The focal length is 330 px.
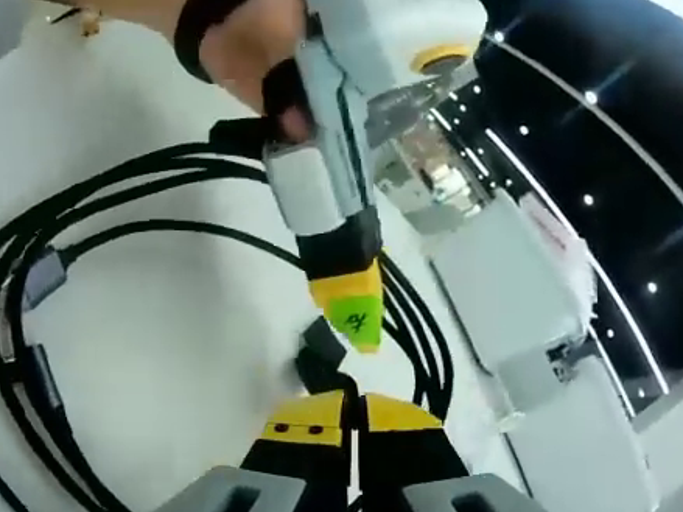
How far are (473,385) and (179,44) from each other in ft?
2.095

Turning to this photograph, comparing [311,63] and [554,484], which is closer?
[311,63]

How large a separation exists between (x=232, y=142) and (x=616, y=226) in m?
4.688

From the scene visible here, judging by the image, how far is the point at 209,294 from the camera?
160 mm

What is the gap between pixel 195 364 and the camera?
0.424 ft

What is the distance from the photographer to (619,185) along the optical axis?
272.6 centimetres

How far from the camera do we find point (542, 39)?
2.554 metres

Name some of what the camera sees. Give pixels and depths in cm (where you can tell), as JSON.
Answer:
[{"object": "white table", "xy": [178, 358], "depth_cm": 12.3}, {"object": "black data cable", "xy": [44, 378]}]

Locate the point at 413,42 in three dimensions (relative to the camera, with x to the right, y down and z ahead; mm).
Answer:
(25, -78, 100)

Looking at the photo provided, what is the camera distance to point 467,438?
14.13 inches

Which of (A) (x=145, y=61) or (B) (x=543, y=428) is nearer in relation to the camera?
(A) (x=145, y=61)

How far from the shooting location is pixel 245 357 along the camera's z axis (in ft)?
0.518

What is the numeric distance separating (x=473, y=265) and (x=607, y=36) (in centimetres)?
280.3

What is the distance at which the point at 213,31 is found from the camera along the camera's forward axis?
107mm

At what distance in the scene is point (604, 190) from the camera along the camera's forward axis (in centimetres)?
308.2

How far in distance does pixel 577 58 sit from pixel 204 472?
12.466ft

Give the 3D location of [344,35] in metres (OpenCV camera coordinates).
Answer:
(0.000, -0.074, 0.093)

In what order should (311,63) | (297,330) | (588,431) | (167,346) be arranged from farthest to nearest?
(588,431) → (297,330) → (167,346) → (311,63)
